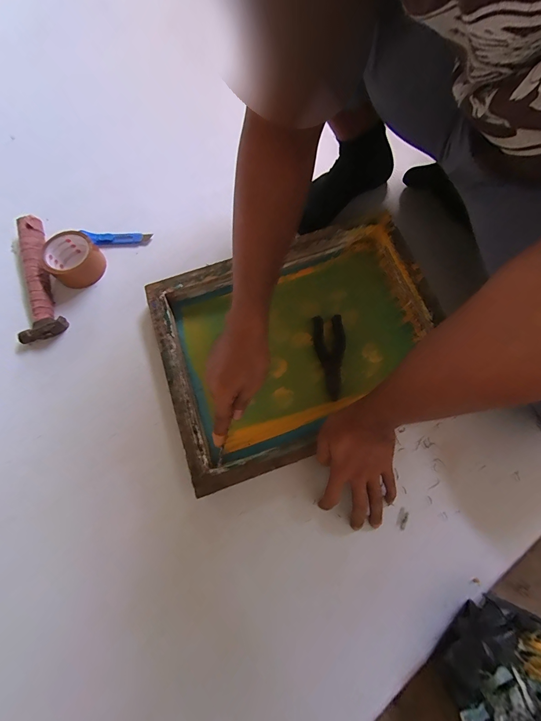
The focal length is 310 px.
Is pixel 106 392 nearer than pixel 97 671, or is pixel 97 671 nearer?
pixel 97 671

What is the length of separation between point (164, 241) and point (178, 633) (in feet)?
2.117

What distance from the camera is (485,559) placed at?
1.442ft

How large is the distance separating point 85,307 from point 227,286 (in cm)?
26.7

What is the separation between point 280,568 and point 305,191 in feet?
1.687

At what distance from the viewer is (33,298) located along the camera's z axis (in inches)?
21.62

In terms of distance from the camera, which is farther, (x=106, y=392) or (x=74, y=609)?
(x=106, y=392)

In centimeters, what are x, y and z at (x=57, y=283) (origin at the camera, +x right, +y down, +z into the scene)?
(-40.2, -14.6, 58.5)

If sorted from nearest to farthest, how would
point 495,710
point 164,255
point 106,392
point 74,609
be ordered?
point 495,710, point 74,609, point 106,392, point 164,255

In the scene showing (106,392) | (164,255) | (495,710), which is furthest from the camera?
(164,255)

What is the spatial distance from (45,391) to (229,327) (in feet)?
1.210

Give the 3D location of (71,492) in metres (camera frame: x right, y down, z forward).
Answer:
(-0.300, 0.198, 0.465)

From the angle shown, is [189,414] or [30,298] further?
[30,298]

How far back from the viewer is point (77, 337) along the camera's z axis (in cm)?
56.2

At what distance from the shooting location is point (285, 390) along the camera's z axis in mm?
519

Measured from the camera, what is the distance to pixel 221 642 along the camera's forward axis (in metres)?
0.404

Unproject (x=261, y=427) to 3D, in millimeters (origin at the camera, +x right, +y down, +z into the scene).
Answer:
(-15, 108, 503)

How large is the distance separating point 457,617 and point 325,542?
0.641ft

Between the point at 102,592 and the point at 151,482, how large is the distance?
0.147m

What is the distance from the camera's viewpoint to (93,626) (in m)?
0.406

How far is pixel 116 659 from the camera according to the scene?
390 mm

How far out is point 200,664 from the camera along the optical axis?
0.391 meters

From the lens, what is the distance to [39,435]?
499mm
